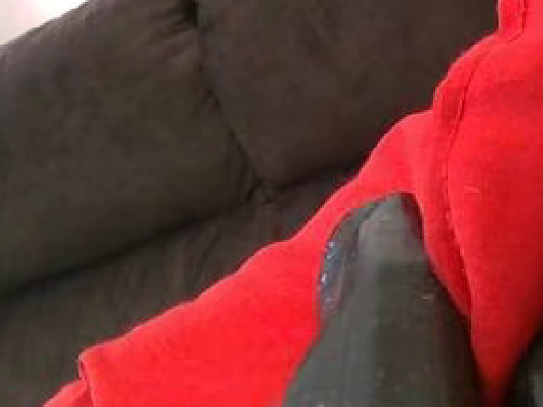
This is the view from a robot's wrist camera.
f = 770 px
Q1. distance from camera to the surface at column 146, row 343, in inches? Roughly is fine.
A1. Approximately 5 in.

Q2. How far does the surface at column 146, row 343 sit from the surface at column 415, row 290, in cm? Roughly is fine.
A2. It comes to 7 cm.

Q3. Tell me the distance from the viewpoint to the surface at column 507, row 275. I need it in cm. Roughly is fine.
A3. Maybe 6 cm.

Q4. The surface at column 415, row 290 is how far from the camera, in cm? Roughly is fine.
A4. The depth is 6 cm.

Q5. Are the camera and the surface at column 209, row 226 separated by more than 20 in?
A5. Yes.

